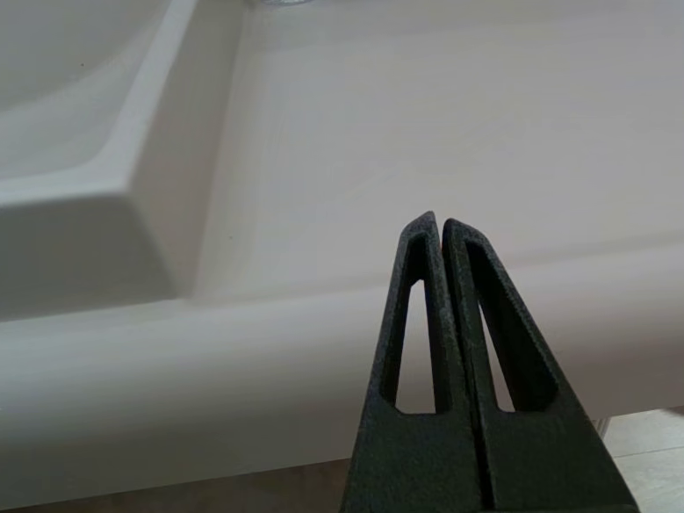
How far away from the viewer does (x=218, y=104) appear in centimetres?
32.1

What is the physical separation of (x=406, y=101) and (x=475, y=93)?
40 mm

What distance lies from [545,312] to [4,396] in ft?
0.628

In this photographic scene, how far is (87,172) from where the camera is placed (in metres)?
0.203

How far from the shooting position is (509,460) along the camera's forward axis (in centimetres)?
7.1

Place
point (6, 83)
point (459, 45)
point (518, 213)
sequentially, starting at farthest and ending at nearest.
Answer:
point (6, 83) > point (459, 45) > point (518, 213)

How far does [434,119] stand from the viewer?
0.303 metres

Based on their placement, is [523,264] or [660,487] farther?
[660,487]

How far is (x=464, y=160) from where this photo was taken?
274 millimetres

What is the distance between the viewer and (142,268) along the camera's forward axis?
0.217 m

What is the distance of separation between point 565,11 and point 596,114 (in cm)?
13.3

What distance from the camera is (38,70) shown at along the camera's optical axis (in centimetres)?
46.5

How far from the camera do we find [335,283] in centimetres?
22.2

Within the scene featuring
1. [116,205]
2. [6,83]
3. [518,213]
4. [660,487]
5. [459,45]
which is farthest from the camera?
[660,487]

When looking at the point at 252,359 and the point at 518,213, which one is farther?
the point at 518,213

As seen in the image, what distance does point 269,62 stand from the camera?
1.218ft

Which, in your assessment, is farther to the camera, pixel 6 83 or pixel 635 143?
pixel 6 83

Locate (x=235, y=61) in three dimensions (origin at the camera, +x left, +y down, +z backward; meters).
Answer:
(0.068, -0.128, -0.378)

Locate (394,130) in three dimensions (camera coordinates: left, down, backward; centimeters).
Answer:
(-2.9, -6.7, -30.1)

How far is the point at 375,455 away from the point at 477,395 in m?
0.018

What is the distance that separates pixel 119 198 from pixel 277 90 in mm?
171

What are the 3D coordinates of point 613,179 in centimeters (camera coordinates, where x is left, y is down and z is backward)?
(-12.6, -3.6, -24.9)

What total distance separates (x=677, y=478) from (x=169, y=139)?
1020 millimetres
